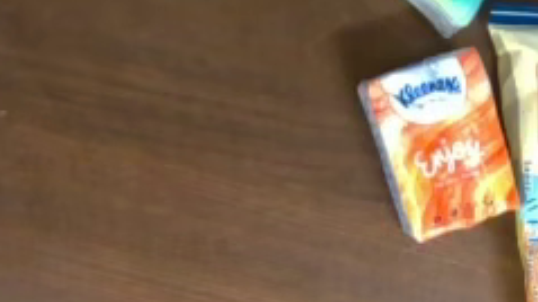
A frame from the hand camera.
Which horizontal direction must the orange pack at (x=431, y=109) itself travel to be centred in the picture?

left

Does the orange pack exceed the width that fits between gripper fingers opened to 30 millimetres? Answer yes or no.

Yes

